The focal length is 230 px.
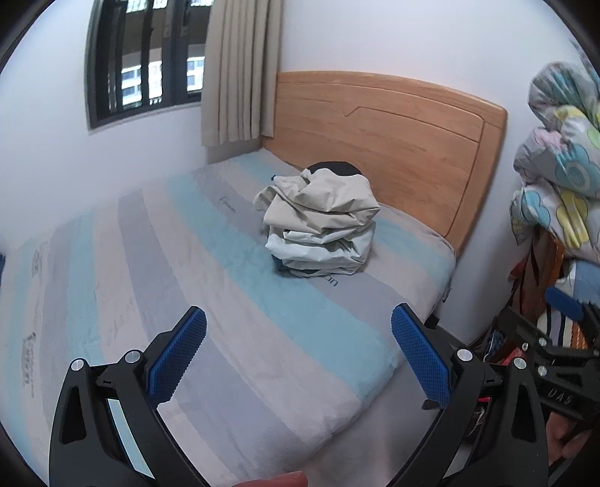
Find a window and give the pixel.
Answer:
[146, 60]

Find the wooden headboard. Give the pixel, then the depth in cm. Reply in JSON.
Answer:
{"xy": [394, 150], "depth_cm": 77.4}

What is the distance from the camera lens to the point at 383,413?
2.242 feet

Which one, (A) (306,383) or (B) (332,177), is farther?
(B) (332,177)

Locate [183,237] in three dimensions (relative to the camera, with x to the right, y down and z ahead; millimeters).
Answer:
(-402, -35, 737)

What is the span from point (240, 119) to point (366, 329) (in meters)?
1.174

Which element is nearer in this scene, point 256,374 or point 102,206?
point 256,374

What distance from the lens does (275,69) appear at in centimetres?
100.1

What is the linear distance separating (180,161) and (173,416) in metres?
1.205

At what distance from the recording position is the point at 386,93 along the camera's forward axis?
2.251ft

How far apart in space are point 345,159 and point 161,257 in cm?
84.8

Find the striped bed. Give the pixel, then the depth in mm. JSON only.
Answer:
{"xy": [188, 270], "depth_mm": 613}

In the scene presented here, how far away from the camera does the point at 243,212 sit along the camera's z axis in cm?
87.9

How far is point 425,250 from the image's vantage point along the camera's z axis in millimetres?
673

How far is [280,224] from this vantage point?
0.535m

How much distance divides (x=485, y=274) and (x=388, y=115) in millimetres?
738

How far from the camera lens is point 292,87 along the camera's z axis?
3.287ft

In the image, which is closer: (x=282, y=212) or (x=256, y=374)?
(x=256, y=374)

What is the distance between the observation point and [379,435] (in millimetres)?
608

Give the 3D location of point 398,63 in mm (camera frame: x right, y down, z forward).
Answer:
(397, -727, 618)
